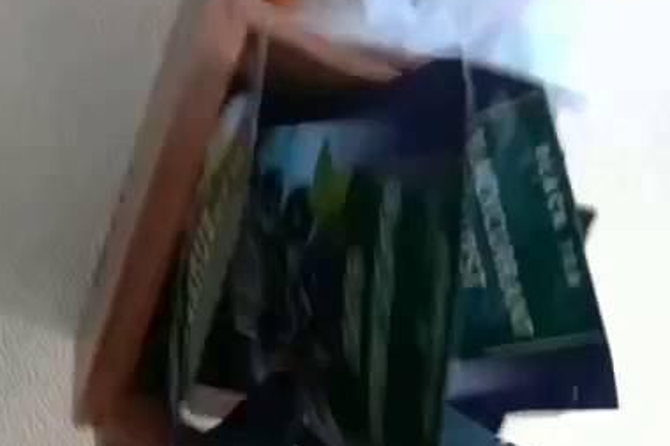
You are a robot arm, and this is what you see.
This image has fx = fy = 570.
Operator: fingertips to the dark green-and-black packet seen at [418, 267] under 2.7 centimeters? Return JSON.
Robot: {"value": false}
